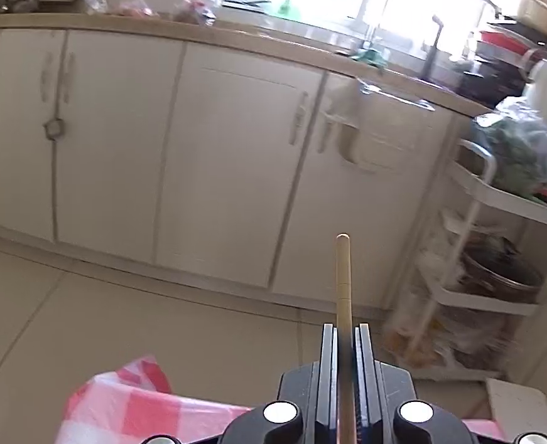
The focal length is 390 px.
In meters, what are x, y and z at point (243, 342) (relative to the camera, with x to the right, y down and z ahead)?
(-0.093, 0.342, 1.067)

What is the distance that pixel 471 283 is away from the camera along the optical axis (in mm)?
884

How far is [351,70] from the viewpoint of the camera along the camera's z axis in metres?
0.91

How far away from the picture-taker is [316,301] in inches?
47.55

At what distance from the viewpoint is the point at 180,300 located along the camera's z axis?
3.820 ft

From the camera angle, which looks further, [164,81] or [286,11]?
[286,11]

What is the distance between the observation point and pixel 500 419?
1.935 feet

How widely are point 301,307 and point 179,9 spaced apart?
107.8 cm

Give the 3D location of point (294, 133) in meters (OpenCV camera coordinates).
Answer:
(0.050, -0.228, 0.981)

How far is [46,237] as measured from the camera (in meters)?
1.14

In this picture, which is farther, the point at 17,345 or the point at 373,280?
the point at 373,280

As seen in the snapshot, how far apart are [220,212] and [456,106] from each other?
0.71m

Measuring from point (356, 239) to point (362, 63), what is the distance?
19.53 inches

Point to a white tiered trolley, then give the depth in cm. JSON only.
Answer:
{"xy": [480, 304], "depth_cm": 87.7}

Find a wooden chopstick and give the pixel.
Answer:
(343,283)

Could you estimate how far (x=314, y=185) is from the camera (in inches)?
40.59

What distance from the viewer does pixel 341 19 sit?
137.2cm

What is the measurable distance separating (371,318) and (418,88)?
73.9 centimetres

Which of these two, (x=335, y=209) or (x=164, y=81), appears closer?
(x=164, y=81)
